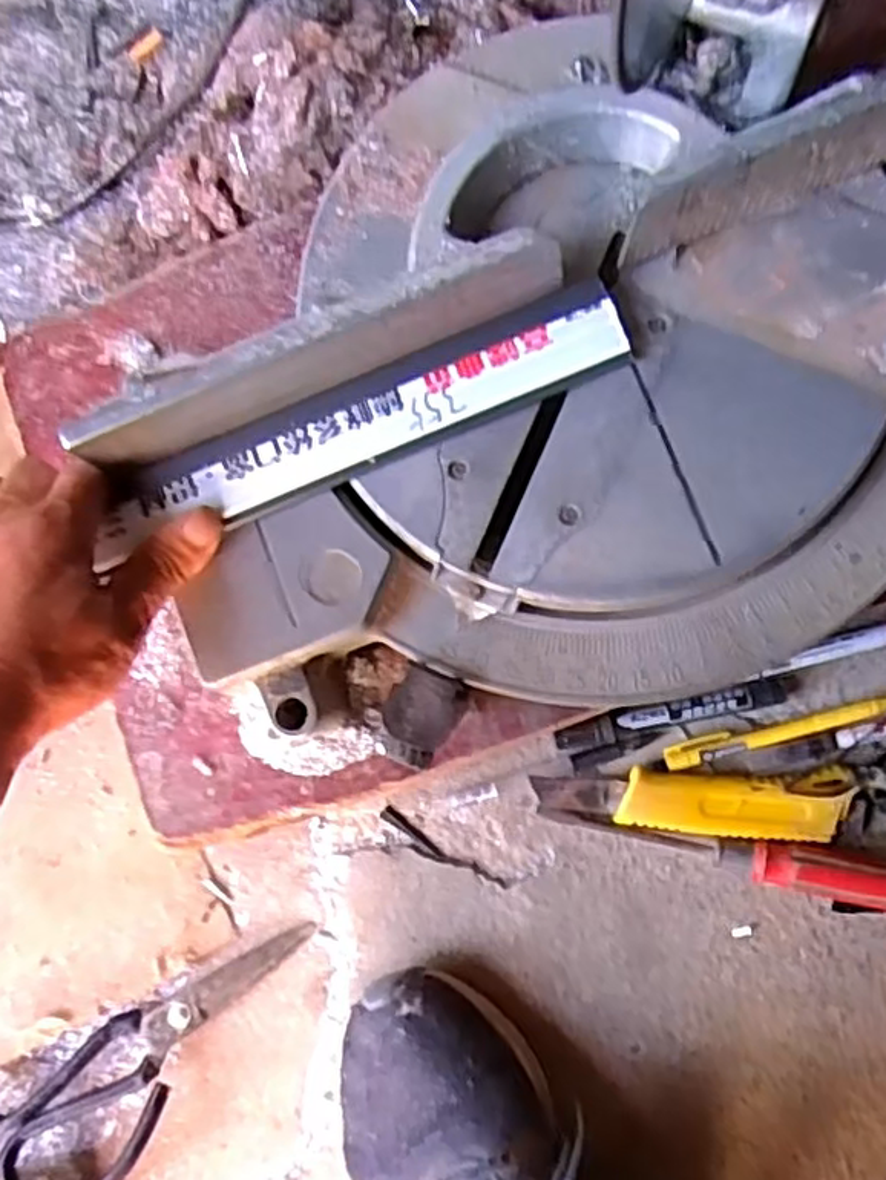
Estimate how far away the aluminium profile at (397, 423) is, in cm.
43.3
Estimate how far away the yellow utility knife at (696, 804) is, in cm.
50.7
